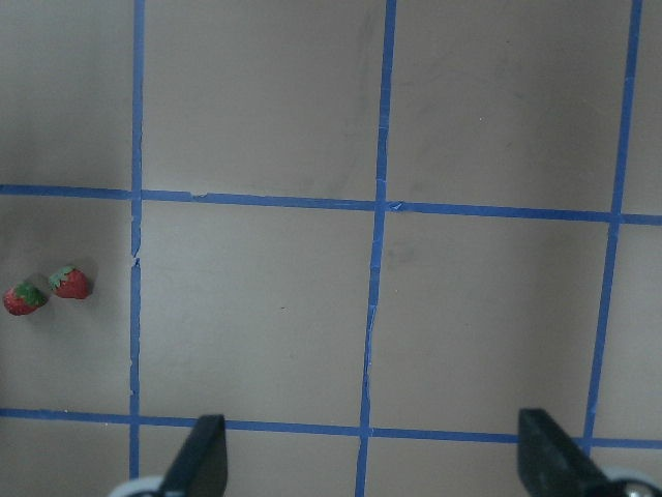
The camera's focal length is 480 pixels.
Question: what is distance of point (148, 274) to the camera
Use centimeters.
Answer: I'd estimate 49.0 cm.

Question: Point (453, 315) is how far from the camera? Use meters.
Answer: It's about 0.494 m away.

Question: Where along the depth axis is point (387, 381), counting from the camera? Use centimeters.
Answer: Approximately 50.2 cm.

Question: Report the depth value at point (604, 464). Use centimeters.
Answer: Looks like 51.2 cm.

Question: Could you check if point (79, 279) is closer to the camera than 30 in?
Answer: yes

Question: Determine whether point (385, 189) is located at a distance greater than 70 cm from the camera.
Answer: no

